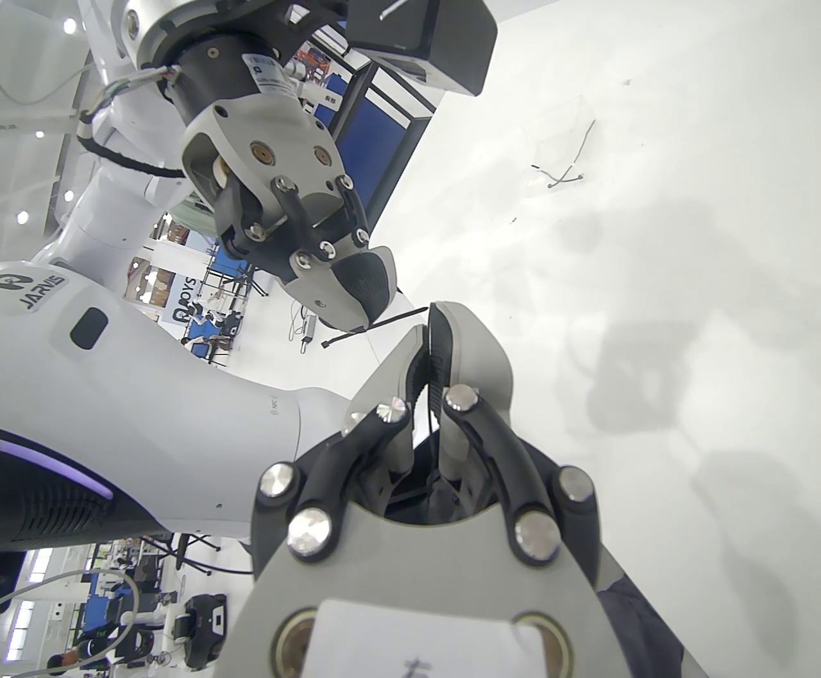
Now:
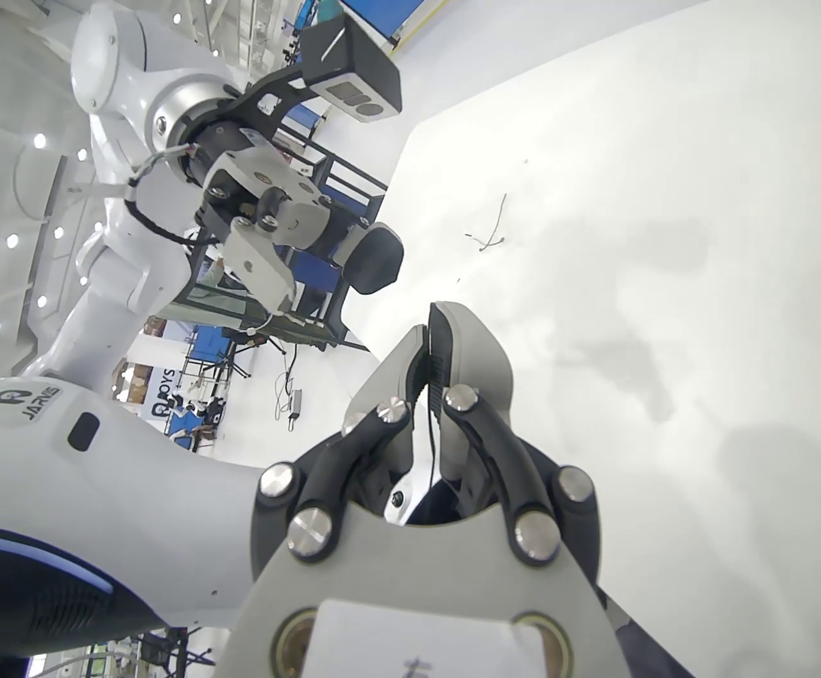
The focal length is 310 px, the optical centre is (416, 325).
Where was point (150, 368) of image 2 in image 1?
[172, 274]
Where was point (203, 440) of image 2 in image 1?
[219, 349]
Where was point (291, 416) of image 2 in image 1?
[304, 339]
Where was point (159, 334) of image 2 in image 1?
[182, 242]
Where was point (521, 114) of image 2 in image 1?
[631, 21]
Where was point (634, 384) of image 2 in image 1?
[722, 374]
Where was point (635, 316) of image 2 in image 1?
[744, 294]
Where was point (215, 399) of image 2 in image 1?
[233, 312]
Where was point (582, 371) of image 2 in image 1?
[656, 348]
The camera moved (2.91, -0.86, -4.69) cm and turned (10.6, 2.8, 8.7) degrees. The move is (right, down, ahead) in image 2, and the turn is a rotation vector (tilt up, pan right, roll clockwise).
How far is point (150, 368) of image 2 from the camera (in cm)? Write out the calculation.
Same point in image 1: (172, 274)
Lens distortion: too large to triangulate
Depth ~ 400.2 cm
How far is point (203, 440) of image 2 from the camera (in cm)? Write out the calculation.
Same point in image 1: (219, 349)
Lens distortion: too large to triangulate
Depth ~ 398.1 cm
